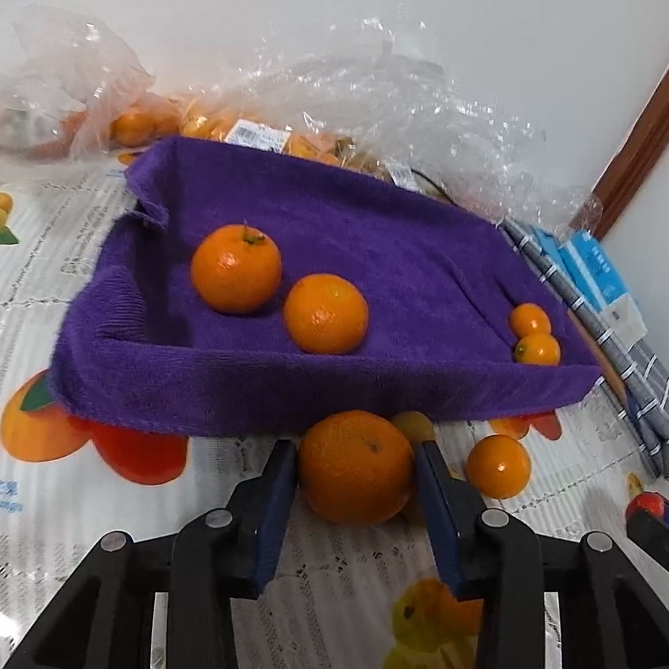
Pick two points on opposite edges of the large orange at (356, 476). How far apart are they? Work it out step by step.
Real span ≈ 4.1 cm
Opposite edges: (356, 410), (356, 526)
Apparent span = 526 - 410 = 116 px
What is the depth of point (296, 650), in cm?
8.9
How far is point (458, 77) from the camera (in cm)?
36.4
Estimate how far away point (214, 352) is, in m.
0.11
